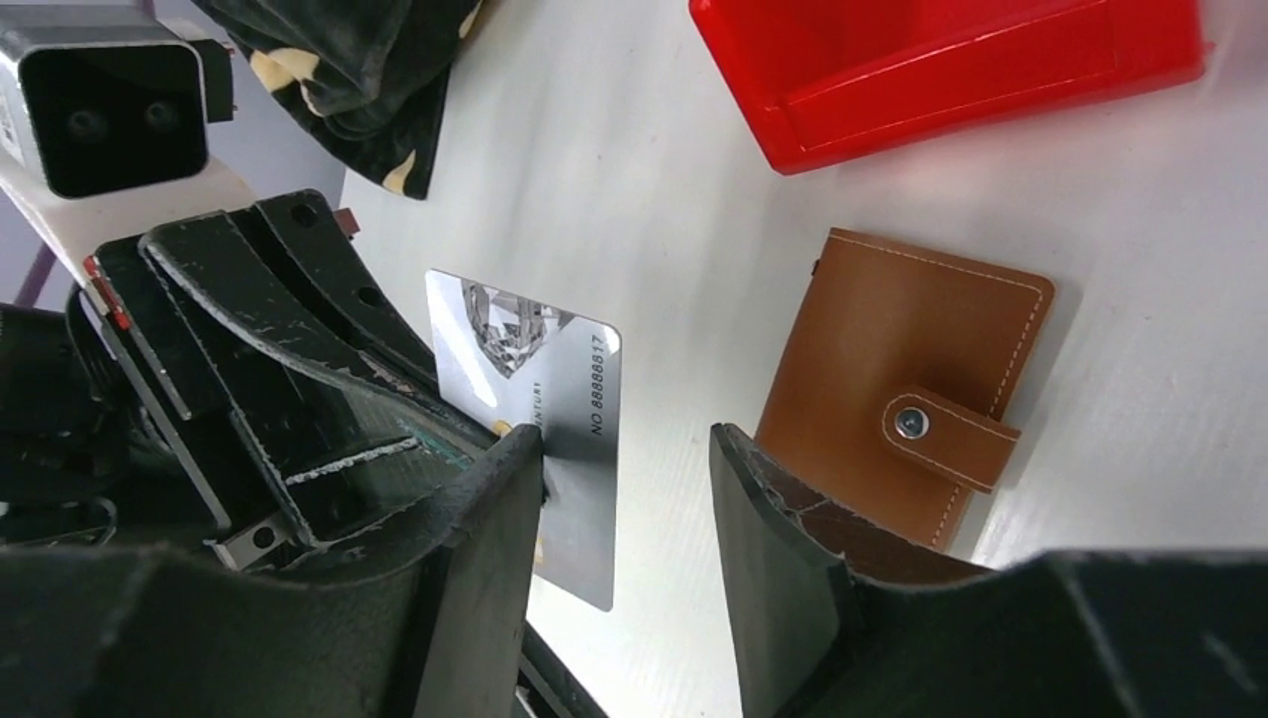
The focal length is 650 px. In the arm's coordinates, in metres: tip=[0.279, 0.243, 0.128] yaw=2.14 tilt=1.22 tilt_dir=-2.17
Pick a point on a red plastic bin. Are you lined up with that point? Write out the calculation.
Red plastic bin: pixel (860, 75)
Where the gripper would land if lowered vertically: (623, 434)
Offset right in the image ≈ 0.027 m
Offset up in the image ≈ 0.110 m
Image right, in the arm's axes = (cos(yaw), sin(yaw)) = (cos(2.14), sin(2.14)) = (-0.539, 0.842)
Image up, in the arm's axes = (-sin(yaw), cos(yaw)) = (-0.842, -0.539)
Move = offset right × image right + offset up × image up = 0.027 × (-0.539, 0.842) + 0.110 × (-0.842, -0.539) = (-0.107, -0.037) m
Target = tip + move = (0.279, 0.243) + (-0.107, -0.037) = (0.172, 0.206) m
Distance to move = √((-0.107)² + (-0.037)²) = 0.113 m
Lined up (within 0.02 m)? 0.113 ≥ 0.02, so no
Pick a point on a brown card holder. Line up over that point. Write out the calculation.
Brown card holder: pixel (917, 325)
Where the gripper would land if lowered vertically: (623, 434)
Offset right in the image ≈ 0.024 m
Offset up in the image ≈ 0.037 m
Image right, in the arm's axes = (cos(yaw), sin(yaw)) = (cos(2.14), sin(2.14)) = (-0.539, 0.842)
Image up, in the arm's axes = (-sin(yaw), cos(yaw)) = (-0.842, -0.539)
Move = offset right × image right + offset up × image up = 0.024 × (-0.539, 0.842) + 0.037 × (-0.842, -0.539) = (-0.044, 0.000) m
Target = tip + move = (0.279, 0.243) + (-0.044, 0.000) = (0.235, 0.243) m
Distance to move = √((-0.044)² + 0.000²) = 0.044 m
Lined up before moving (within 0.02 m)? 0.044 ≥ 0.02, so no
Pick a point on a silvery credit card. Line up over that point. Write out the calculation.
Silvery credit card: pixel (525, 355)
Where the gripper would land if lowered vertically: (623, 434)
Offset right in the image ≈ -0.008 m
Offset up in the image ≈ 0.017 m
Image right, in the arm's axes = (cos(yaw), sin(yaw)) = (cos(2.14), sin(2.14)) = (-0.539, 0.842)
Image up, in the arm's axes = (-sin(yaw), cos(yaw)) = (-0.842, -0.539)
Move = offset right × image right + offset up × image up = -0.008 × (-0.539, 0.842) + 0.017 × (-0.842, -0.539) = (-0.010, -0.016) m
Target = tip + move = (0.279, 0.243) + (-0.010, -0.016) = (0.269, 0.227) m
Distance to move = √((-0.010)² + (-0.016)²) = 0.019 m
Lined up before moving (within 0.02 m)? 0.019 < 0.02, so yes
